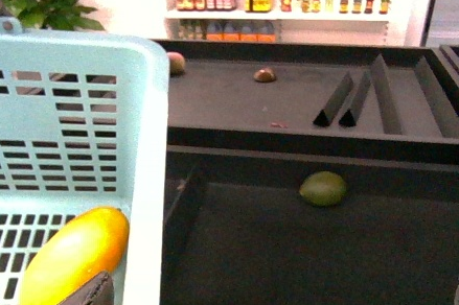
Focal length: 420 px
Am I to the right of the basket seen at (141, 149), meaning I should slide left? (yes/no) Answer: yes
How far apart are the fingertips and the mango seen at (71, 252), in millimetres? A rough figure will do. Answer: 292
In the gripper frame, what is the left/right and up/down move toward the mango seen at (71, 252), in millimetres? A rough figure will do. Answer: left 158, down 144
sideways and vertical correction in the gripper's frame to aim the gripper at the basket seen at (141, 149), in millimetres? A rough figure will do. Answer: left 82, down 44
